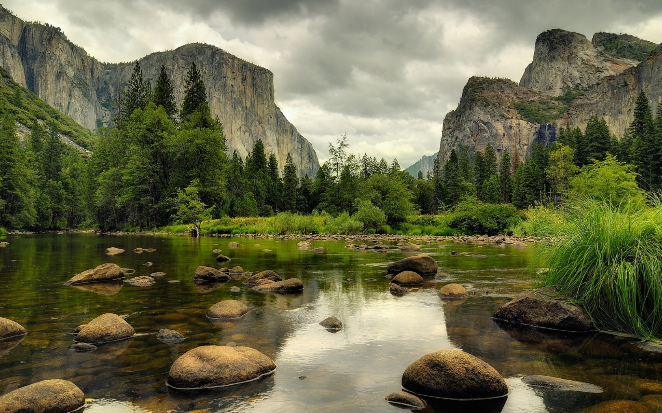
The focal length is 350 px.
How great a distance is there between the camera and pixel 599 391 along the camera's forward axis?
4246mm

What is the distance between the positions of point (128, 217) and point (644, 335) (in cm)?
6324

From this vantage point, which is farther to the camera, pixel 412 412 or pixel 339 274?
pixel 339 274

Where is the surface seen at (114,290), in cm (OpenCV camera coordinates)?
(-641, 250, 1050)

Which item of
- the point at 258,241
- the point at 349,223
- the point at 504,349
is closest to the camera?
the point at 504,349

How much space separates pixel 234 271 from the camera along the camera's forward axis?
14.0 meters

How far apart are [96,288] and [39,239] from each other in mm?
36370

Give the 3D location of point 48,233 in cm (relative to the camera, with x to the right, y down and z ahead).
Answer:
(-4816, 454, 6053)

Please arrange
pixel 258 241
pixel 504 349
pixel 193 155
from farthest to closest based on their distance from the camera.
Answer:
pixel 193 155 > pixel 258 241 > pixel 504 349

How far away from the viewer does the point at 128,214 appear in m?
56.4

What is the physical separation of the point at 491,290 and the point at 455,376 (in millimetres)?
7071

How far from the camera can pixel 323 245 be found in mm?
29219

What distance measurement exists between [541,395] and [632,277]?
3.23m

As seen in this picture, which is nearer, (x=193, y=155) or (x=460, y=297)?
(x=460, y=297)

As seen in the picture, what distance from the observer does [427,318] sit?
25.6 ft

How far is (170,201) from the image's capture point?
5034 centimetres

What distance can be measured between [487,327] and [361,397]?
4014 mm

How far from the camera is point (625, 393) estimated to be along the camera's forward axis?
13.7 feet

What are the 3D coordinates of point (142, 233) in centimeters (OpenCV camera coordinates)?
(-2685, 384, 5044)

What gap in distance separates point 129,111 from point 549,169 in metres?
79.1

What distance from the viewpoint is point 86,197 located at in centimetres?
6325

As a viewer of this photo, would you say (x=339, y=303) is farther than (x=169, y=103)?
No

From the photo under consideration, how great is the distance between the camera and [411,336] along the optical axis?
6637mm
